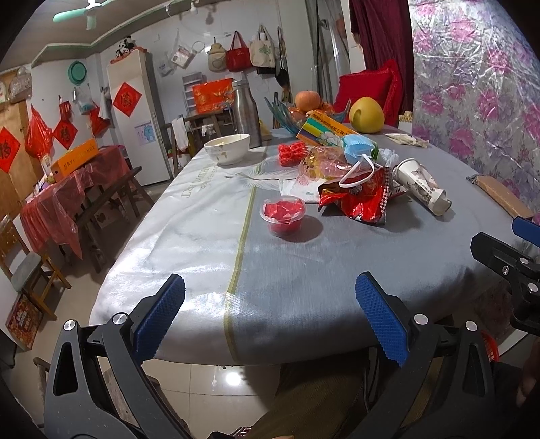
Out of the crushed paper cup @ x=424, y=191 and the steel flask @ x=246, y=115, the one further from the camera is the steel flask.
The range from the camera to pixel x=371, y=166 is 21.0 cm.
From where the picture was taken, the red snack bag @ x=363, y=199 is about 25.2 cm away.
The white bowl @ x=227, y=149 has a depth from the camera of 44.9 cm.
Pixel x=281, y=356 lies at roughly 16.9 cm from the camera.
From the lens, pixel x=180, y=134 is about 195.9 cm away.
In the comparison between the blue face mask @ x=359, y=149 and pixel x=359, y=291, the closer to the camera is pixel x=359, y=291.
